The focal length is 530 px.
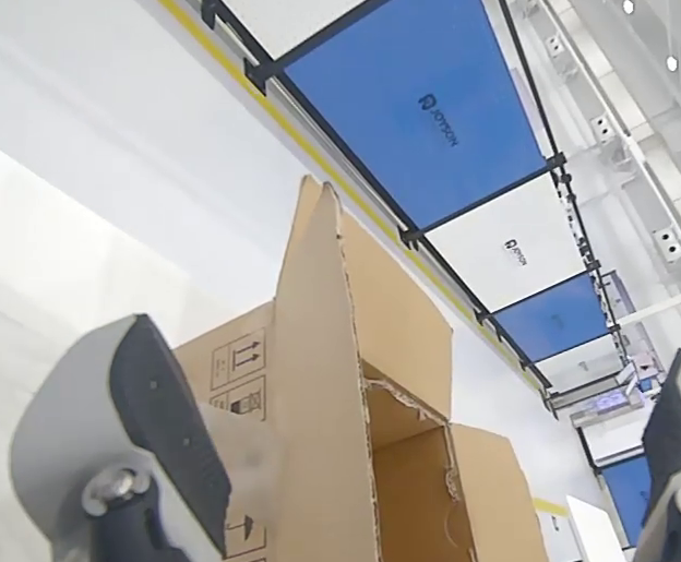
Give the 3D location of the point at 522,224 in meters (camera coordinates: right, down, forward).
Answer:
(1.242, -0.395, 3.485)

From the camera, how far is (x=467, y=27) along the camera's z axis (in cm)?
240.4

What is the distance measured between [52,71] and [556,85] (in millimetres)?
7148

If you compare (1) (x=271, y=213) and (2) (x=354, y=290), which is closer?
(2) (x=354, y=290)

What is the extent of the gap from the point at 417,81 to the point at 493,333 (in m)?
2.629

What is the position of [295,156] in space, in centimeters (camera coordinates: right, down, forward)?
(-20.2, -57.6, 253.7)

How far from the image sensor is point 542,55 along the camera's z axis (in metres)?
7.254

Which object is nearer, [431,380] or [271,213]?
[431,380]

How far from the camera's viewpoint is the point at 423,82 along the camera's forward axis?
8.523 feet

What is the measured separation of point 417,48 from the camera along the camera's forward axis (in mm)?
2458

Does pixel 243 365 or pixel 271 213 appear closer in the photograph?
pixel 243 365

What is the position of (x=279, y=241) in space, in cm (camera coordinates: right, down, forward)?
(-22.5, -14.8, 207.4)

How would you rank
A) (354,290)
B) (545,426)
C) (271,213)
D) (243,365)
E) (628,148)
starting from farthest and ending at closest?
(628,148) > (545,426) > (271,213) > (354,290) > (243,365)

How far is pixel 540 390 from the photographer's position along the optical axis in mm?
5252

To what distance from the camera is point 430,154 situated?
2945 mm

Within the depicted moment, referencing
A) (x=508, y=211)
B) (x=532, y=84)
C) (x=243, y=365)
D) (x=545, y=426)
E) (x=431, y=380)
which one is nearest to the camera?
(x=243, y=365)

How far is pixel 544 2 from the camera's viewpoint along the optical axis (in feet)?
23.786

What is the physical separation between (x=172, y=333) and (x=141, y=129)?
52.07 inches

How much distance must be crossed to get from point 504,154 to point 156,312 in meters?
2.827

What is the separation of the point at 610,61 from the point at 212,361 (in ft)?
27.022

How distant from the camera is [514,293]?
4127 millimetres

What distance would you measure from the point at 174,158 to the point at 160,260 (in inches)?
50.38

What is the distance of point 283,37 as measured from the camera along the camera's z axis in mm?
2384
